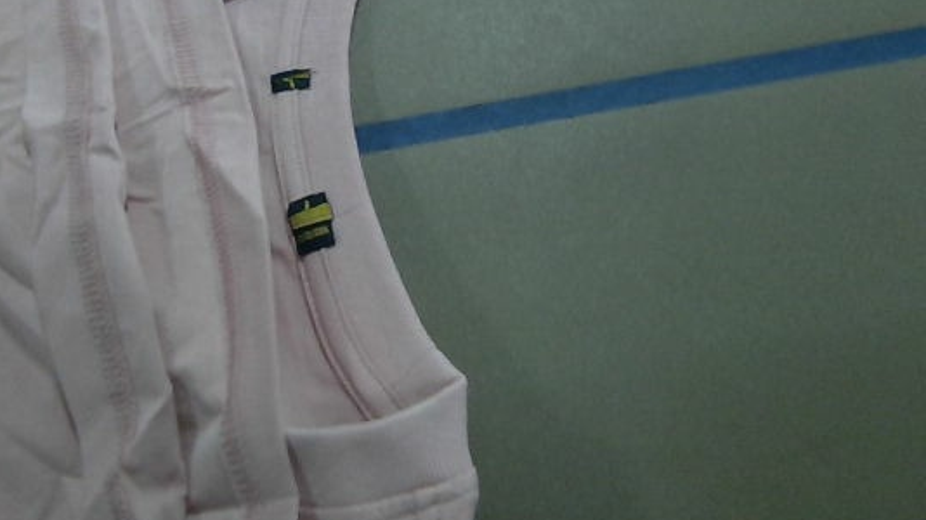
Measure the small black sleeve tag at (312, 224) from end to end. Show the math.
Actual size ≈ 1.5 cm
Endpoints: (305, 198), (319, 248)
Size in the image = √((319 - 305)² + (248 - 198)²) = 52 px
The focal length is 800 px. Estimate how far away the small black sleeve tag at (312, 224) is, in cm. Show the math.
Distance = focal length · actual size / size in the image = 800 · 1.5 / 52 = 23.1 cm
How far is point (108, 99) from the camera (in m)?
0.234
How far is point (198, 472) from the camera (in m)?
0.191
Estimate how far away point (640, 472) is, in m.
0.201
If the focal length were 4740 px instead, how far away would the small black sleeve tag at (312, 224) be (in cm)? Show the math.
Distance = focal length · actual size / size in the image = 4740 · 1.5 / 52 = 136.7 cm
